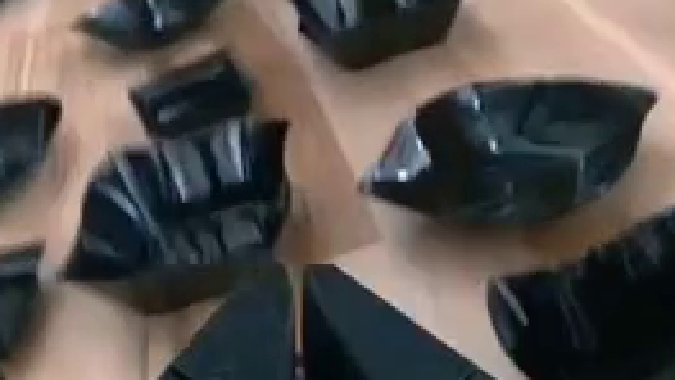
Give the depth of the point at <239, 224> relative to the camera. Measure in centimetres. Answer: Around 33.7 cm
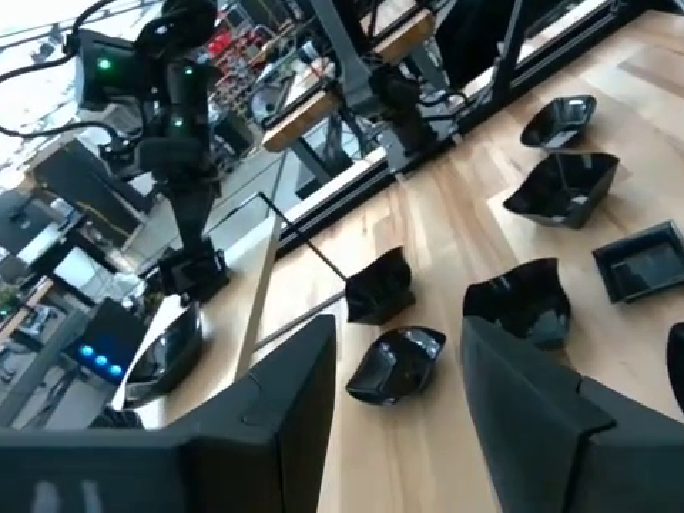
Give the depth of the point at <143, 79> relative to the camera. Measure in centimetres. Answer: Around 49.0 cm
